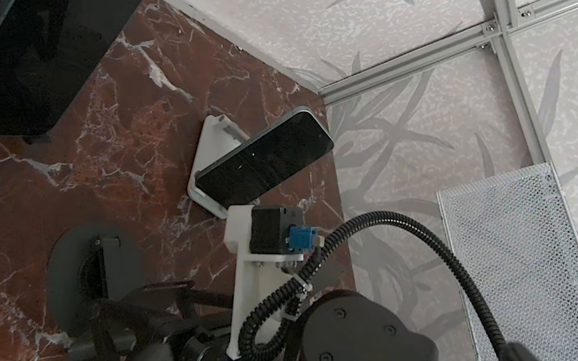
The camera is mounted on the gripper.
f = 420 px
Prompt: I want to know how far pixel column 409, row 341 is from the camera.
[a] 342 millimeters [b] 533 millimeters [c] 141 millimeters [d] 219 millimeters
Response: [d]

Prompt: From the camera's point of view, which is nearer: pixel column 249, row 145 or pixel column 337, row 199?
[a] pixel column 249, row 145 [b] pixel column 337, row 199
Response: [a]

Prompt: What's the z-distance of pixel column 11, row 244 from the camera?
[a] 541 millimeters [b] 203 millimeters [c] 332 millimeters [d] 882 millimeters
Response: [c]

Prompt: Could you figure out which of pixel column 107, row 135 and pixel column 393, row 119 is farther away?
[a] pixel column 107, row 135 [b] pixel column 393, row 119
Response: [b]

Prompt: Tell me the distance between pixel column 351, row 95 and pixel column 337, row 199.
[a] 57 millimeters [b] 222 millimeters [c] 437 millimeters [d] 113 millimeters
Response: [b]

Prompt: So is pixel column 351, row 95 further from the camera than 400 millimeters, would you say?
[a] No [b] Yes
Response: [b]

